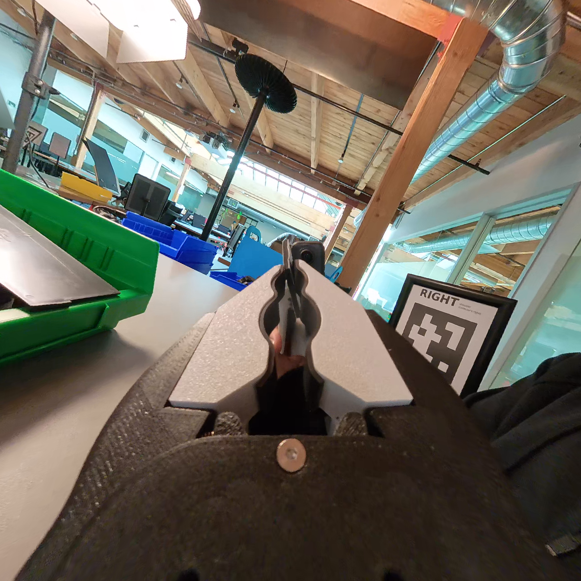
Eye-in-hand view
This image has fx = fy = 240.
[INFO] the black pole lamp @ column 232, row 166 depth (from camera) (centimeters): 156.2
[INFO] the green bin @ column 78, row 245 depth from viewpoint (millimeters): 256
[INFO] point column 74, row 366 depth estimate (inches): 7.5
